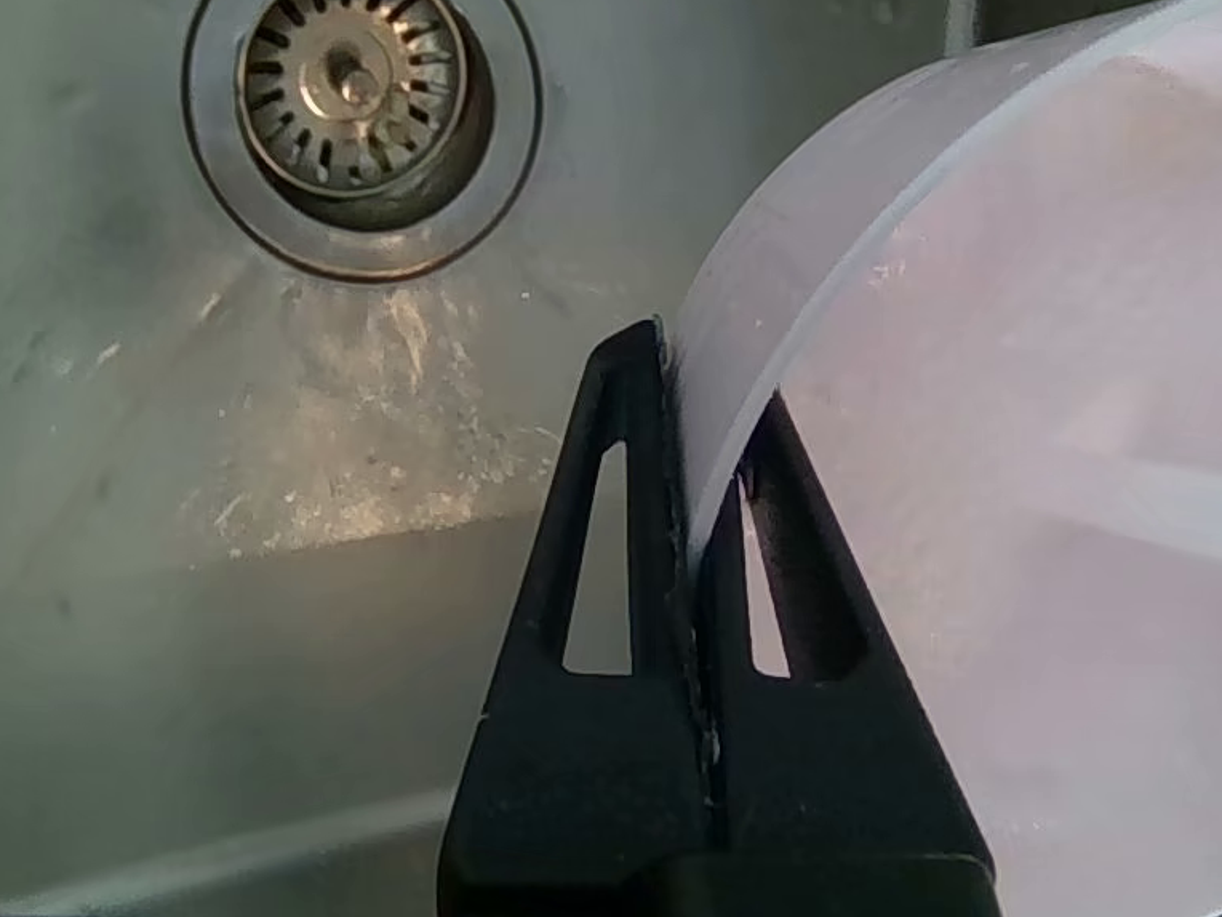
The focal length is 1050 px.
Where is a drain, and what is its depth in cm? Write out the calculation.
Pixel: (357, 61)
Edge pixels: (199, 156), (524, 34)
Apparent size = √((524 - 199)² + (156 - 34)²) = 347 px
Actual size ≈ 11.4 cm
Distance from the camera = focal length × actual size / apparent size = 1050 × 11.4 / 347 = 34.5 cm
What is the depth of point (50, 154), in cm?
30.2
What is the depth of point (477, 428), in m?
0.378
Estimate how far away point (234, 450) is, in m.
0.343
